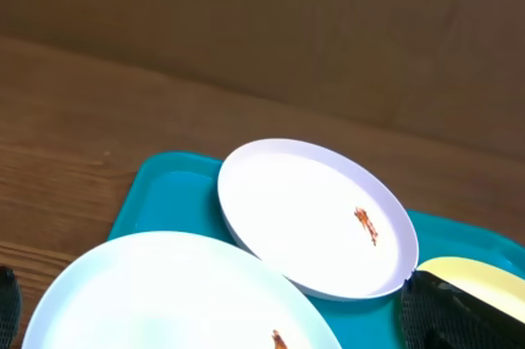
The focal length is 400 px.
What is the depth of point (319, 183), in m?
0.410
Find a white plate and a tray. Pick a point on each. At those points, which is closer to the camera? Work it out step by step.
White plate: at (167, 300), depth ≈ 25.9 cm
Tray: at (170, 203), depth ≈ 35.2 cm
Comparison: 25.9 < 35.2
Closer: white plate
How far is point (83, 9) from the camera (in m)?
0.564
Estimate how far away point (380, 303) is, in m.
0.312
